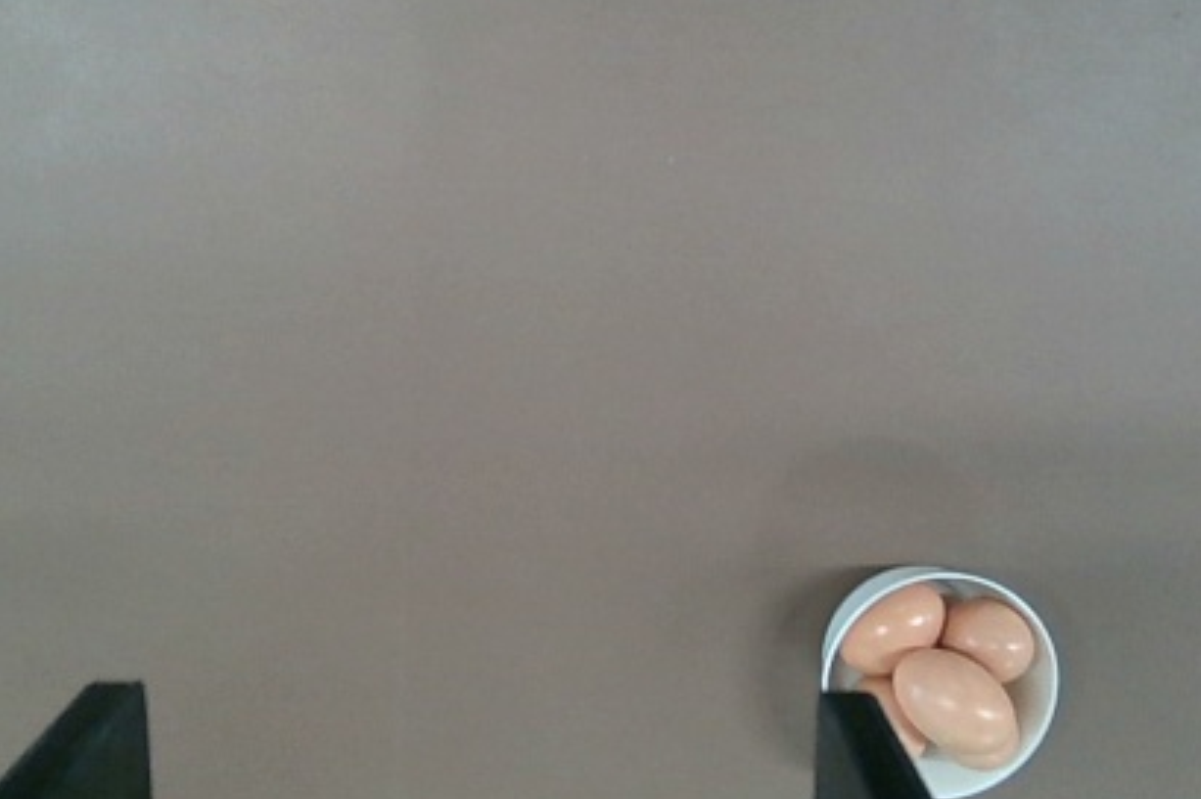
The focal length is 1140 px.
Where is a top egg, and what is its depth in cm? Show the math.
Pixel: (902, 621)
Edge pixels: (847, 661), (940, 599)
Span in the image = sqrt((940 - 847)**2 + (661 - 599)**2) = 112 px
Real span ~ 5.6 cm
Depth = focal length * real span / span in the image = 1140 * 5.6 / 112 = 57.0 cm
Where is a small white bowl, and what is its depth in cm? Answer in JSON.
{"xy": [1035, 694], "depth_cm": 56.3}
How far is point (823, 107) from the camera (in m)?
0.574
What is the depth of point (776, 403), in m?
0.591
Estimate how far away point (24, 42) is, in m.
0.563
